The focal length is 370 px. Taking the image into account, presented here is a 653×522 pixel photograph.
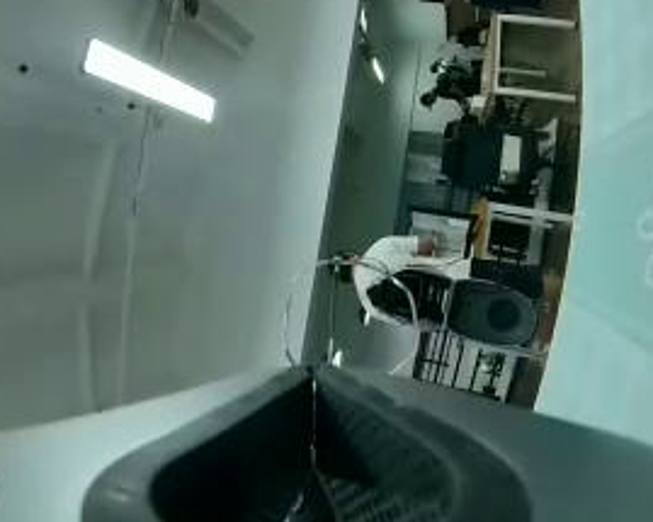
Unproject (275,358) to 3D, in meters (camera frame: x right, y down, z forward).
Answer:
(-0.528, 1.029, 3.858)

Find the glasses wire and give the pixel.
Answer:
[321,275]

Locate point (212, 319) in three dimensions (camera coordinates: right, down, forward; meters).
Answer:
(-1.245, 0.663, 3.974)

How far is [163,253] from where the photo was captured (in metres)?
3.570

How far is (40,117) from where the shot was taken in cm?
201.6

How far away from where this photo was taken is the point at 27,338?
2.366m

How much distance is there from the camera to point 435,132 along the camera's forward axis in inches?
208.82

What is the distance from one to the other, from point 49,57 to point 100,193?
1.157 meters

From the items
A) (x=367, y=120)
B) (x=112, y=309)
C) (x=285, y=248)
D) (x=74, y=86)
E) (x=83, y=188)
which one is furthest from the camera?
(x=367, y=120)

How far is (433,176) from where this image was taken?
5.476 m

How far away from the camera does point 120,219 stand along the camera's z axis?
296.7 cm

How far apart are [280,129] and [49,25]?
7.442ft

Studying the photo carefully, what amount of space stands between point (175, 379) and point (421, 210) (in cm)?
355.6

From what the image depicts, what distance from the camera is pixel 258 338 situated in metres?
3.881

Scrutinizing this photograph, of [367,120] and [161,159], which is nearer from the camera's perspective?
[161,159]

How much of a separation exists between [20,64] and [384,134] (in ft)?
15.836

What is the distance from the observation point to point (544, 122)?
3067 millimetres

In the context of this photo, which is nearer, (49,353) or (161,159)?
(49,353)
